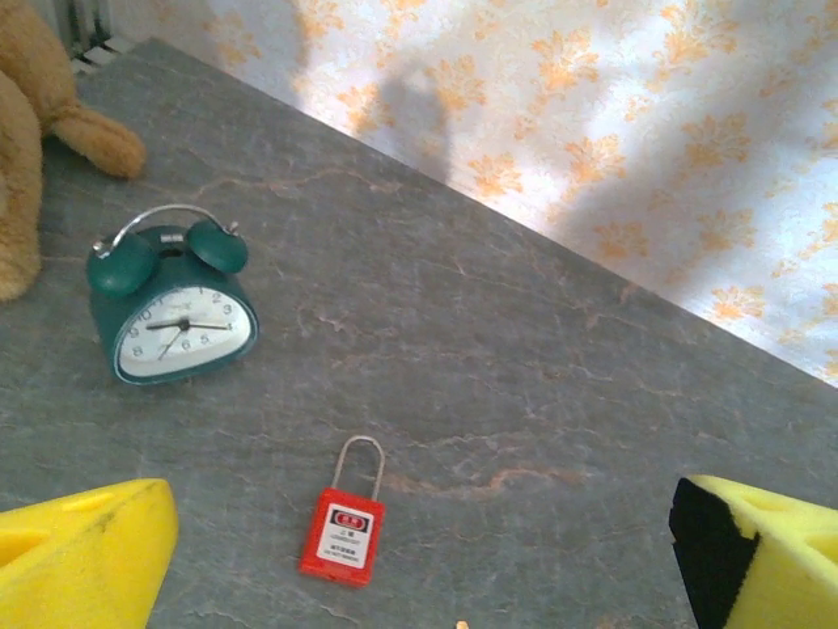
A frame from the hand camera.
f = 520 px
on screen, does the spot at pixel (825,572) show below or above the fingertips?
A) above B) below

B)

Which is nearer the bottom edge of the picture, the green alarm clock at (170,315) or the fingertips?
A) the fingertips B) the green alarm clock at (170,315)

A)

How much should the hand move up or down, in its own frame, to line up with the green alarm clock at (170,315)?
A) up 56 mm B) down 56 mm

B)

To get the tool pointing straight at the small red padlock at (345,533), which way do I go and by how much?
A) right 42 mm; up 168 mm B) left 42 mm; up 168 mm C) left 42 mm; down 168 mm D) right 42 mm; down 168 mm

C)

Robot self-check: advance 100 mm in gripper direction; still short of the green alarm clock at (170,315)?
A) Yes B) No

A)

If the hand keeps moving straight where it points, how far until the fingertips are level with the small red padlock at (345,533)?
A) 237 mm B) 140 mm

B)

